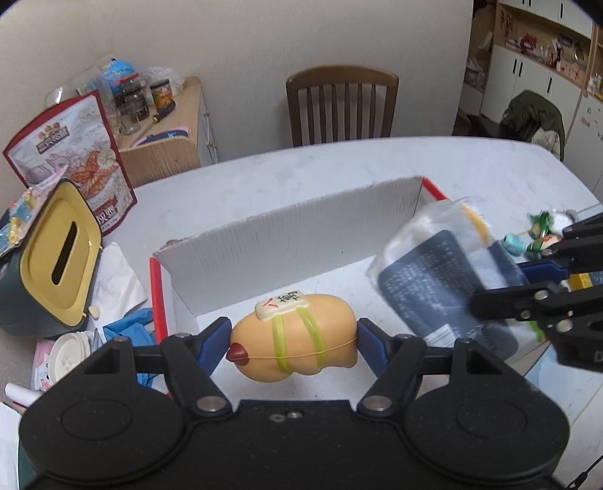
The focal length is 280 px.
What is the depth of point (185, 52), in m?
0.74
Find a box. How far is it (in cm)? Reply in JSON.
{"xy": [302, 241], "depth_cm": 27.6}
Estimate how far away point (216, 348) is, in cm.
12.3
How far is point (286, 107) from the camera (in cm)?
103.5
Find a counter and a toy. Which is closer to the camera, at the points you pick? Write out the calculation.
Counter: at (339, 170), depth ≈ 45.9 cm
Toy: at (294, 339), depth ≈ 13.7 cm
Compare the depths: 13.7 < 45.9
Answer: toy
